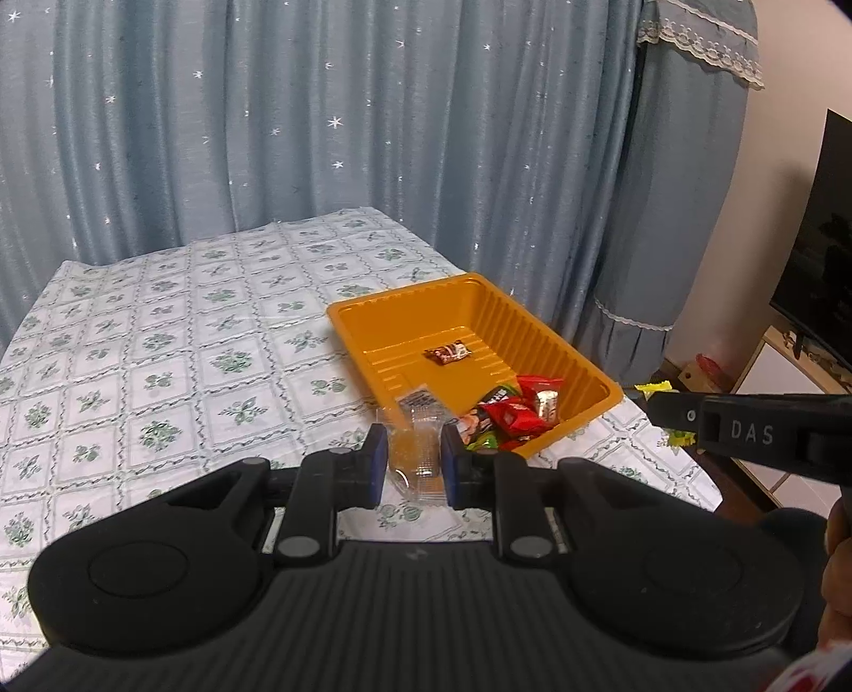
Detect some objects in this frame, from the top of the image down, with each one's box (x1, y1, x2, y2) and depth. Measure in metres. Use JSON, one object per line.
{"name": "blue curtain", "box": [0, 0, 641, 350], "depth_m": 0.956}
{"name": "blue curtain", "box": [567, 0, 763, 384], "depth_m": 0.757}
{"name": "orange plastic tray", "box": [327, 274, 622, 458], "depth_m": 0.499}
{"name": "brown candy bar", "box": [424, 340, 471, 365], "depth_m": 0.481}
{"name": "red snack packet", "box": [517, 375, 564, 426], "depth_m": 0.385}
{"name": "green snack packet", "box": [457, 383, 520, 445], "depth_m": 0.377}
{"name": "red snack packet", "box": [482, 397, 552, 438], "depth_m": 0.363}
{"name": "green snack packet", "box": [465, 431, 499, 451], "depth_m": 0.373}

